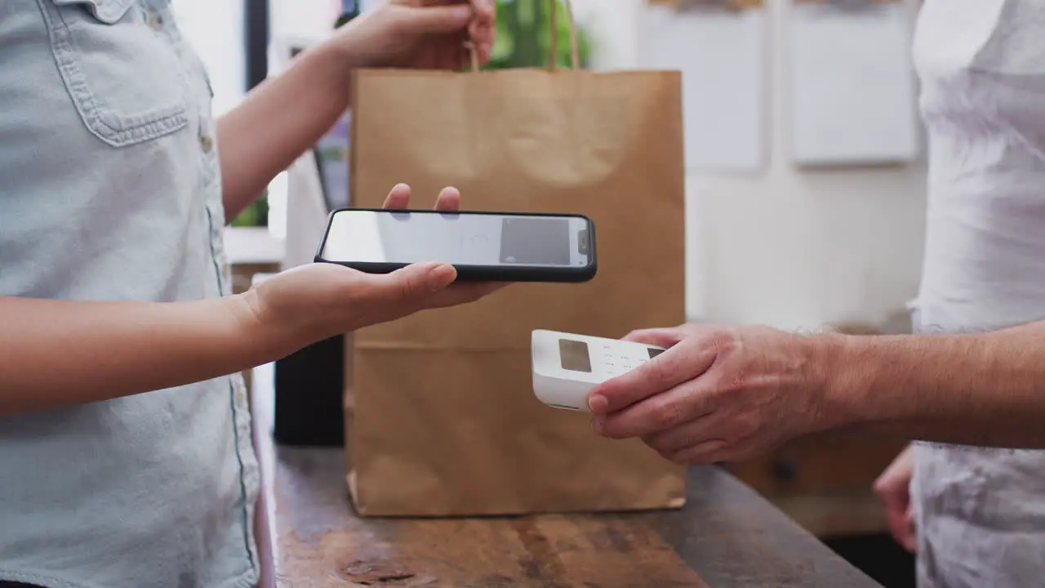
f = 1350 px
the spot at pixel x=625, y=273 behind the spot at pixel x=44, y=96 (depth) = 21.5 cm
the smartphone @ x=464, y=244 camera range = 74.9 cm
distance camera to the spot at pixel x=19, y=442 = 66.3 cm
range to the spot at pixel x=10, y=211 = 65.4 cm
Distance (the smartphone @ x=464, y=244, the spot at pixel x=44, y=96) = 23.1 cm
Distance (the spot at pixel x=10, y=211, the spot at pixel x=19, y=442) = 11.3 cm
